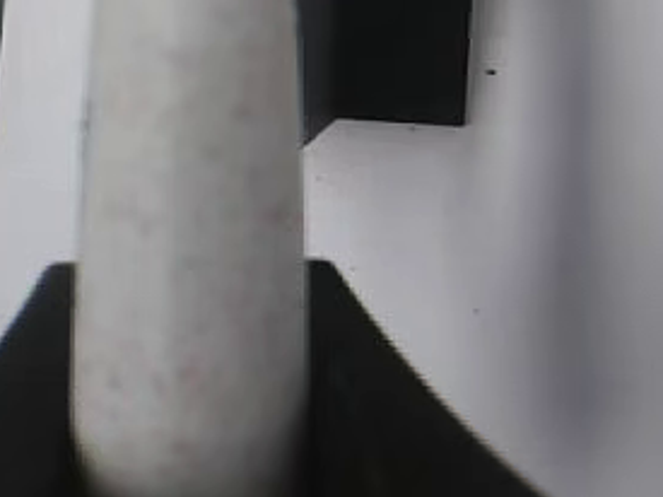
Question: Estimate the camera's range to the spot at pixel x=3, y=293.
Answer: 30 cm

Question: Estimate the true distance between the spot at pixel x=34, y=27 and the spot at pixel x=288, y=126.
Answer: 21 cm

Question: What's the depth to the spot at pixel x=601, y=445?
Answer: 30 cm

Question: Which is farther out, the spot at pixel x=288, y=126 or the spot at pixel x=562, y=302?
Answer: the spot at pixel x=562, y=302

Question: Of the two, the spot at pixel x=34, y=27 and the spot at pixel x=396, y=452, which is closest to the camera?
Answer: the spot at pixel x=396, y=452

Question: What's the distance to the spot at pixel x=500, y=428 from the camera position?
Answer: 30 cm

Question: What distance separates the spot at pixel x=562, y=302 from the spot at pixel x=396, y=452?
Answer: 21 cm

